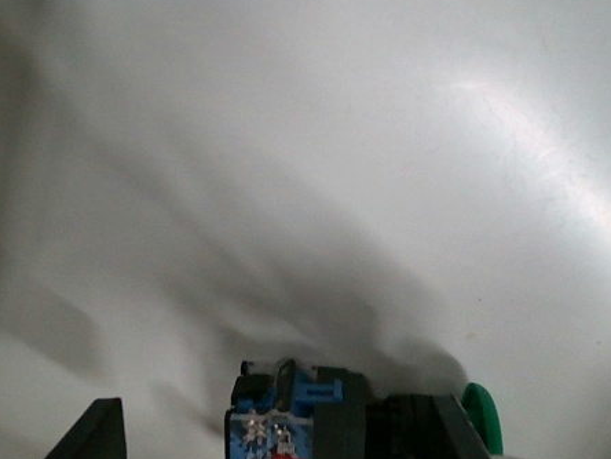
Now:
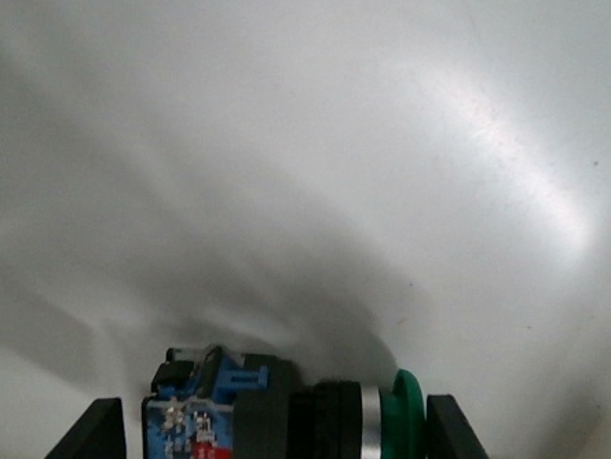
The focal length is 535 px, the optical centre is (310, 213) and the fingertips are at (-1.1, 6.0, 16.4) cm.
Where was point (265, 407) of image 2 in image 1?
[344, 420]
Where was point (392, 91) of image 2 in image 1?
[462, 111]
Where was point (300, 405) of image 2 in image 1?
[377, 419]
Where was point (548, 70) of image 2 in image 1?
out of view
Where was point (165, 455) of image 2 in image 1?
out of view
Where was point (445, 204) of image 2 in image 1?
[514, 221]
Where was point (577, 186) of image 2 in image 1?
out of view
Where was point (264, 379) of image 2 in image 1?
[340, 393]
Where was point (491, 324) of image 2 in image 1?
[561, 339]
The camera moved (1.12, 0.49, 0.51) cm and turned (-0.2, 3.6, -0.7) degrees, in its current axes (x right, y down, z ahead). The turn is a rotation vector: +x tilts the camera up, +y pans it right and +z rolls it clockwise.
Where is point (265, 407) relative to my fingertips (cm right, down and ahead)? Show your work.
Same point in image 1: (344, 420)
Lens distortion: small
With the camera's turn undone = (344, 420) rotated by (0.2, -3.6, 0.7) degrees = (308, 418)
Shift in x = 308 - 265 = 43 px
Pixels from centre = 308 - 310 = -2 px
Depth = (focal length * move right - pixels from centre * move ahead) / shift = (535 * 1.12 - (-2) * 0.51) / 43 = (599.2 - (-1.02)) / 43 = 600.22 / 43 = 14.0 cm
Right of the camera = (x - centre x) * depth / focal length = (265 - 310) * 14.0 / 535 = -1.2 cm
Down from the camera = (y - centre y) * depth / focal length = (407 - 213) * 14.0 / 535 = 5.1 cm
From the fingertips = (right, down, depth) - fingertips = (-1.2, 5.1, 14.0) - (-1.1, 6.0, 16.4) = (-0.1, -0.9, -2.4) cm
Would the fingertips close on that exact spot? maybe
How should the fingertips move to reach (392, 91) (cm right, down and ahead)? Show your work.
Same point in image 1: (462, 111)
Lens distortion: small
With the camera's turn undone = (462, 111) rotated by (0.2, -3.6, 0.7) degrees = (428, 112)
Shift in x = 428 - 392 = 36 px
Pixels from centre = 428 - 310 = 118 px
Depth = (focal length * move right - pixels from centre * move ahead) / shift = (535 * 1.12 - 118 * 0.51) / 36 = (599.2 - 60.18) / 36 = 539.02 / 36 = 15.0 cm
Right of the camera = (x - centre x) * depth / focal length = (392 - 310) * 15.0 / 535 = 2.3 cm
Down from the camera = (y - centre y) * depth / focal length = (91 - 213) * 15.0 / 535 = -3.4 cm
From the fingertips = (right, down, depth) - fingertips = (2.3, -3.4, 15.0) - (-1.1, 6.0, 16.4) = (3.4, -9.4, -1.4) cm
Would the fingertips close on that exact spot? no
